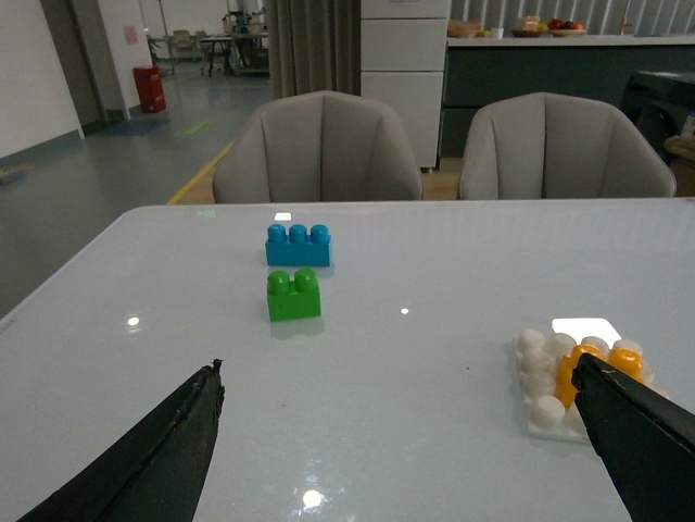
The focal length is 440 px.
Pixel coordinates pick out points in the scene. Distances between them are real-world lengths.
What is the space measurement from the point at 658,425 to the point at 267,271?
23.51 inches

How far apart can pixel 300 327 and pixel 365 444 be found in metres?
0.181

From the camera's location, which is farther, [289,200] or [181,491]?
[289,200]

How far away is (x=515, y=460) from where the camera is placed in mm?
365

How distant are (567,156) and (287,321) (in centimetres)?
83.7

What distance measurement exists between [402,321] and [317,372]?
13.3cm

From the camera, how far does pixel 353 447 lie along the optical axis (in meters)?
0.380

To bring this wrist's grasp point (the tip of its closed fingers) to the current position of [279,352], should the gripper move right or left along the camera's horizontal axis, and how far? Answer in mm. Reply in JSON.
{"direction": "left", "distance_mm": 86}

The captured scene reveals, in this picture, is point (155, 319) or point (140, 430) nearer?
point (140, 430)

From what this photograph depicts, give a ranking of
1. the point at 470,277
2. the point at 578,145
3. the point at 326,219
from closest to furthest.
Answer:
the point at 470,277 < the point at 326,219 < the point at 578,145

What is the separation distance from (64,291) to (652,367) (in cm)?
74.7

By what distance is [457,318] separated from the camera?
540 mm

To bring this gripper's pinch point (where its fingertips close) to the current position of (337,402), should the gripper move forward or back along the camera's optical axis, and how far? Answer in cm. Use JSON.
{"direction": "forward", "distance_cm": 32.1}

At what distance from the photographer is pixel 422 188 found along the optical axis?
3.213 ft

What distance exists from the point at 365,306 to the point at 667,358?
13.46 inches

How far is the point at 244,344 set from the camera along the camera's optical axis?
502 mm

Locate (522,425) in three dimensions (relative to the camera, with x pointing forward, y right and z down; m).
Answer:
(0.395, 0.160, 0.145)

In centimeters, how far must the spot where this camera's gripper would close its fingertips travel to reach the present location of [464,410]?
34.7

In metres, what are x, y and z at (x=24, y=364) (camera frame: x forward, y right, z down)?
(0.484, -0.365, 0.110)

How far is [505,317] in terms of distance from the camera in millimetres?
540

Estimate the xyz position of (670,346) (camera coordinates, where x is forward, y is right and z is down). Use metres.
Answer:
(0.483, 0.363, 0.089)

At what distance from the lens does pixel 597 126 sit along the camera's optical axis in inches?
39.06

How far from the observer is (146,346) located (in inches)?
19.92

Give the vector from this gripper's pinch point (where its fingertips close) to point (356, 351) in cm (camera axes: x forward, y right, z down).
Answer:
(38.5, 0.1, 7.3)

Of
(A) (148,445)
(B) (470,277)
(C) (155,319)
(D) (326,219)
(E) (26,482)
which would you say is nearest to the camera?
(A) (148,445)

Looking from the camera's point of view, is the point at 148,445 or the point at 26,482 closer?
the point at 148,445

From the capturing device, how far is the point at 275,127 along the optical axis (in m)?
1.018
